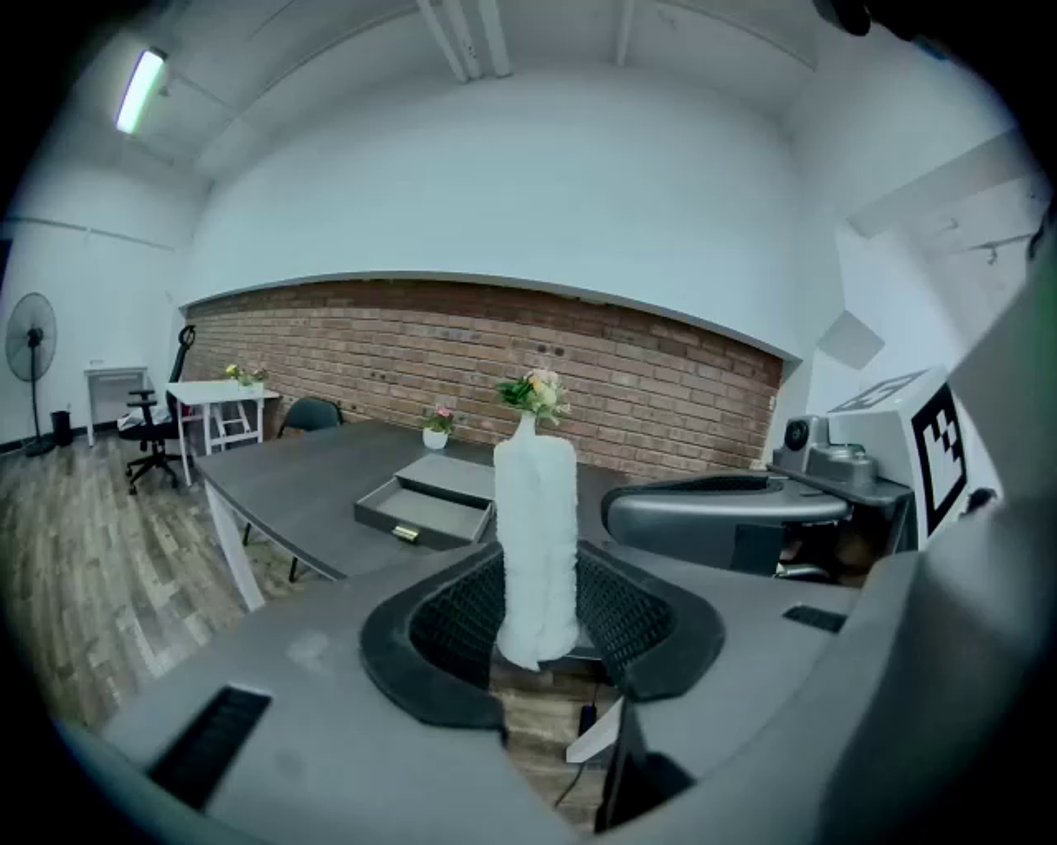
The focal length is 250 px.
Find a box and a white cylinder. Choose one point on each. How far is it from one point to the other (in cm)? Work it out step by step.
Box: pixel (425, 504), depth: about 51.0 cm
White cylinder: pixel (537, 545), depth: about 9.6 cm
Difference across the image: about 27.1 cm
Depth difference = 51.0 - 9.6 = 41.4 cm
Straight-line distance = sqrt(difference across the image^2 + depth difference^2) = sqrt(27.1^2 + 41.4^2) = 49.5 cm
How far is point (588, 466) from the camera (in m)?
1.013
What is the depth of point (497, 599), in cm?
9.3
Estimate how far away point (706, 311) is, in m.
0.775
